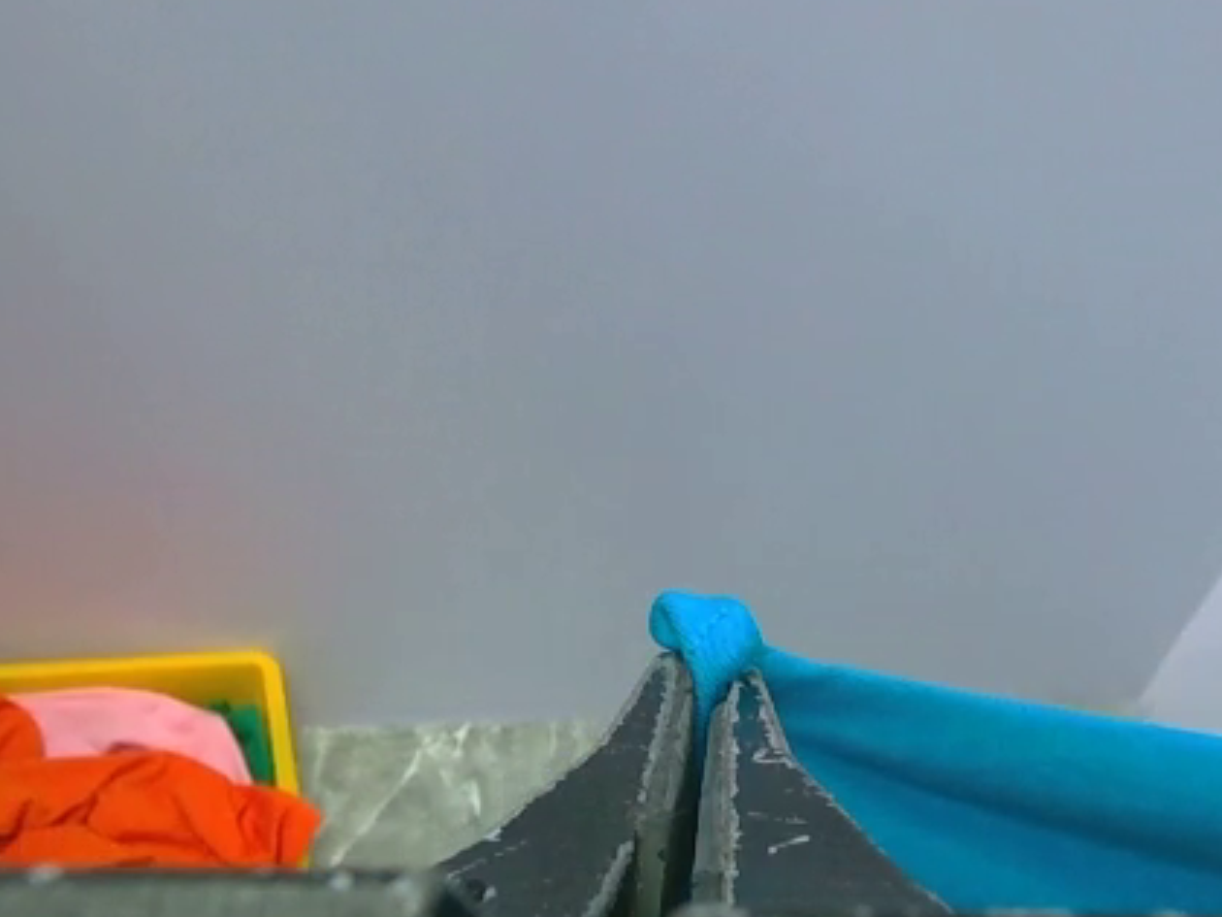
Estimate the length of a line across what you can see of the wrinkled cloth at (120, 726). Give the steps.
True size ≈ 12.8 cm
Opposite edges: (28, 713), (235, 744)
Size in pixels = √((235 - 28)² + (744 - 713)²) = 209 px
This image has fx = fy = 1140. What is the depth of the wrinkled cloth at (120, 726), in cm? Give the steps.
Depth = focal length · true size / size in pixels = 1140 · 12.8 / 209 = 69.8 cm
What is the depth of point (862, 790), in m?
0.164
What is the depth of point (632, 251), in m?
0.682
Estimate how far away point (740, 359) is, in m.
0.756
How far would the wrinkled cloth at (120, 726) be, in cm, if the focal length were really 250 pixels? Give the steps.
Depth = focal length · true size / size in pixels = 250 · 12.8 / 209 = 15.3 cm
